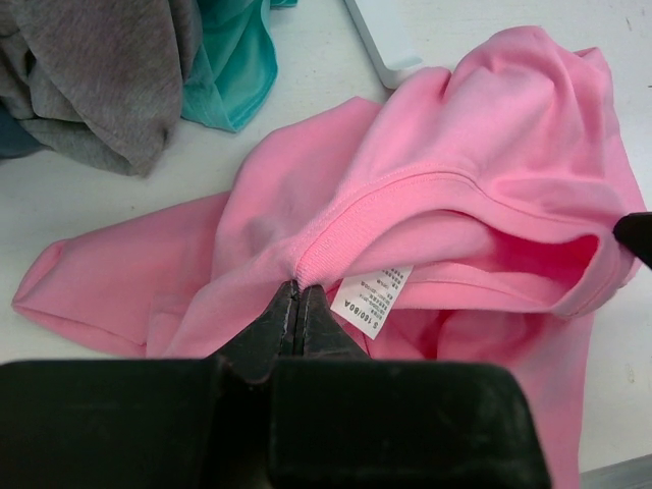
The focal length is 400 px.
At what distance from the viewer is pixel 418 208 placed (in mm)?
186

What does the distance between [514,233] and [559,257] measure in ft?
0.110

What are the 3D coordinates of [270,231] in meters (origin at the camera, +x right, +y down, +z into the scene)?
(-0.026, -0.009, 0.216)

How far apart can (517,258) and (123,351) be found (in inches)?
9.91

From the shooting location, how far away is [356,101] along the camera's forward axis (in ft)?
0.952

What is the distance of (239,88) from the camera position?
312mm

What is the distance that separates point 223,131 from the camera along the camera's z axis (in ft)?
1.017

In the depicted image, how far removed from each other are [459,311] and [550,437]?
10.4cm

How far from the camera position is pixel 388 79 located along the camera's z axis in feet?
1.064

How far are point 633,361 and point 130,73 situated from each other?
41.5cm

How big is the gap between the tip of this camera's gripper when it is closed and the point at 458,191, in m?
0.103

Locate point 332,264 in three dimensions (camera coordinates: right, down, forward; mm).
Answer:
(5, 6, 154)

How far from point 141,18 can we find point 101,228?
136 mm

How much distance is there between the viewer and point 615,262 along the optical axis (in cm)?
19.9

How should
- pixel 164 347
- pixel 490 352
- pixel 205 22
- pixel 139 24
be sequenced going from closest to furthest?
pixel 139 24 → pixel 164 347 → pixel 490 352 → pixel 205 22

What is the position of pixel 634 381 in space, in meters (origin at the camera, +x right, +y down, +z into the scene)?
(0.245, 0.104, 0.307)

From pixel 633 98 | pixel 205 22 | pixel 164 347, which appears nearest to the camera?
pixel 164 347

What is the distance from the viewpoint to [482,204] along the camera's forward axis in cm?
21.0

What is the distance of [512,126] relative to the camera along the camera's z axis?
23.5 centimetres

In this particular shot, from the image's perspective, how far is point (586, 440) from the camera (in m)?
0.293

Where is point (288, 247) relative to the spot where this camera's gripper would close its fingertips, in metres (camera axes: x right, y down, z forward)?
(-0.006, -0.017, 0.005)

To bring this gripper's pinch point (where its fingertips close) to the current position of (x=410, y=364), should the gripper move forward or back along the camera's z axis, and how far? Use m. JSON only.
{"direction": "back", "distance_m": 0.115}

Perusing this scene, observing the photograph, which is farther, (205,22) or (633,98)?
(633,98)

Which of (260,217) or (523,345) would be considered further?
(523,345)

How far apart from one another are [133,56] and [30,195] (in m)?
0.132

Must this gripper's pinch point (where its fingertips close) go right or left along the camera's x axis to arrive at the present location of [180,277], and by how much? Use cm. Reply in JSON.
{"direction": "left", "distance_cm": 8.8}

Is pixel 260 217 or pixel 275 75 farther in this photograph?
pixel 275 75
